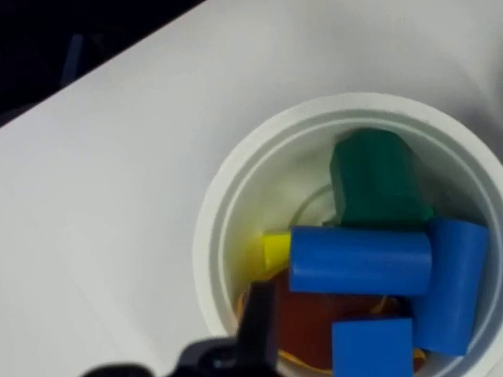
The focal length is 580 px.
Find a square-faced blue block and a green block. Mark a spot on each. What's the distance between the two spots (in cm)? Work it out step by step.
Square-faced blue block: pixel (371, 351), depth ≈ 27.3 cm
Green block: pixel (375, 179), depth ≈ 27.0 cm
Difference in the image plane ≈ 8.1 cm
Depth difference = 27.3 − 27.0 = 0.3 cm
Straight-line distance = √(difference in the image plane² + depth difference²) = √(8.1² + 0.3²) = 8.1 cm
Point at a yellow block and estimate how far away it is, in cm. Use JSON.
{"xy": [275, 250], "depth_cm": 29.5}
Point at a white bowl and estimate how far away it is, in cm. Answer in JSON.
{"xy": [287, 181], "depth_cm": 29.5}
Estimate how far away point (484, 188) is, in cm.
27.7
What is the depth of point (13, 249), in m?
0.327
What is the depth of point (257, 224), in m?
0.294
